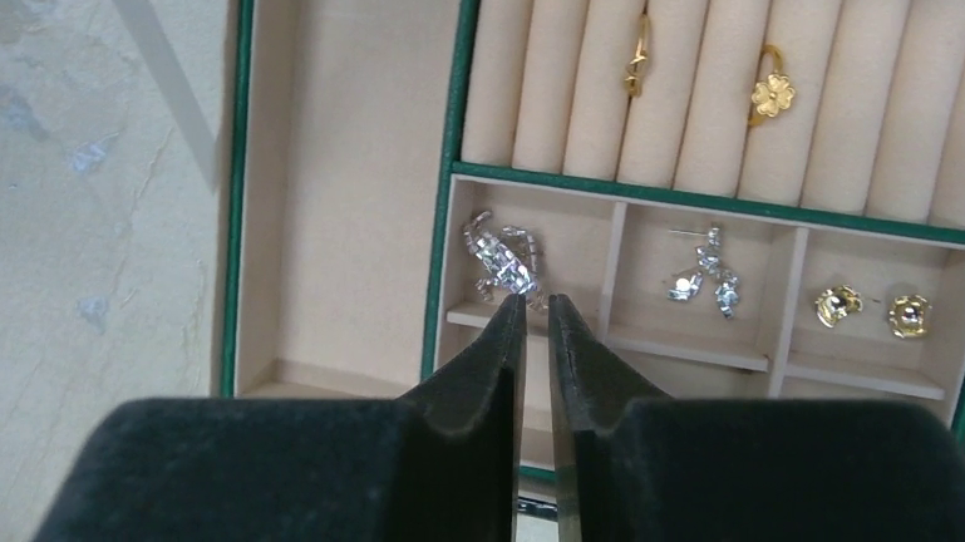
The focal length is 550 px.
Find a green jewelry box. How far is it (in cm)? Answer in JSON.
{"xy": [345, 235], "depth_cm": 17.7}
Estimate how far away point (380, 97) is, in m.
0.169
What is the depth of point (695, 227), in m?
0.158
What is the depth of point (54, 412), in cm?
25.5
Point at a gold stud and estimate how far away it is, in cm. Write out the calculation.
Position in the image: (840, 302)
Opposite edges: (817, 315), (857, 292)
Span in pixels = sqrt((857 - 817)^2 + (315 - 292)^2) = 46 px
Physical span: about 1.3 cm
Distance = focal length * physical span / span in pixels = 550 * 1.3 / 46 = 15.5 cm
